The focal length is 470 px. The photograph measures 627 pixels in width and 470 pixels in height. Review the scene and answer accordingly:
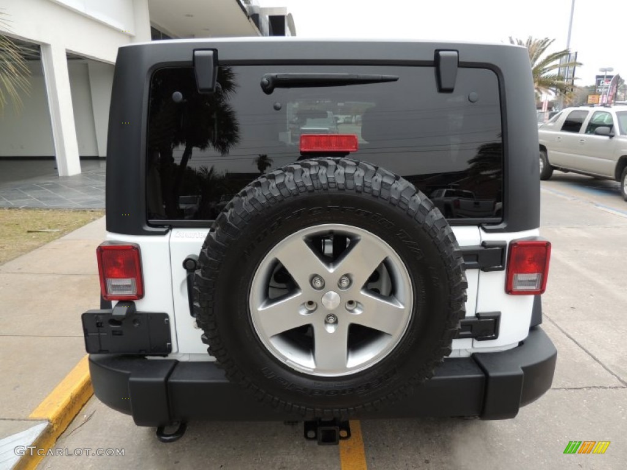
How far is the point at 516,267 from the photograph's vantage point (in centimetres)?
215

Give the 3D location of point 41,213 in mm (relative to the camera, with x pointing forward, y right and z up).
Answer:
(8062, -4671, 363)

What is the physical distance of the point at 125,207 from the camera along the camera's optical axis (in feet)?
6.77

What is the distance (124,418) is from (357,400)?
1.70 m

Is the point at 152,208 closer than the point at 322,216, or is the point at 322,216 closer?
the point at 322,216

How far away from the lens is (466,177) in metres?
2.08

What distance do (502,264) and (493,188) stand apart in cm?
35

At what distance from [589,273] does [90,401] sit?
5.35 m

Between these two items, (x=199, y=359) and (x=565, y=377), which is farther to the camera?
(x=565, y=377)

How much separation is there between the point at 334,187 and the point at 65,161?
1199 centimetres

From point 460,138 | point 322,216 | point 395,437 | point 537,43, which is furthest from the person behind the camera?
point 537,43

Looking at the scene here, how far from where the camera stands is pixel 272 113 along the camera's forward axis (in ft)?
6.59

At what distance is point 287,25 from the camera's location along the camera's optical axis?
3544 centimetres

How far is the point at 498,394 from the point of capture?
2.10m

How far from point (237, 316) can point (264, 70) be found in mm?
1026

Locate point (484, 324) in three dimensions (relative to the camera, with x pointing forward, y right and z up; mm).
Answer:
(2186, 793, -417)

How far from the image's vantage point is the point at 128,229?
2074 millimetres

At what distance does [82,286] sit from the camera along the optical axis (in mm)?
4770

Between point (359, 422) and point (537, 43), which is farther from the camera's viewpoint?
point (537, 43)

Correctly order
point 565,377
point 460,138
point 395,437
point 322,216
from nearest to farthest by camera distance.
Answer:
1. point 322,216
2. point 460,138
3. point 395,437
4. point 565,377

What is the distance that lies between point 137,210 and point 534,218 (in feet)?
5.84

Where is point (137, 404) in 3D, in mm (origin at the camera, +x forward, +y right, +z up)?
(2074, -777, -750)

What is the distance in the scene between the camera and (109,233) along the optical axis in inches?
84.0
